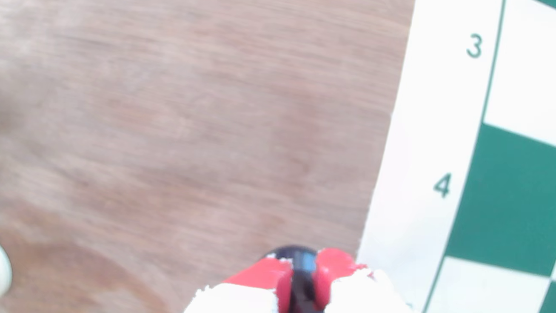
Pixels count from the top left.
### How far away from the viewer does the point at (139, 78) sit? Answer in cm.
13.5 cm

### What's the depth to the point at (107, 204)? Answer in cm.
14.1 cm

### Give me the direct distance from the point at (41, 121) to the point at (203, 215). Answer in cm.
5.6 cm

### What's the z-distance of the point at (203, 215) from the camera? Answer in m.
0.139 m

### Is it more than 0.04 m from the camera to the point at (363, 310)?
Yes

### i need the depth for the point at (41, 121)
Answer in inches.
5.5 in

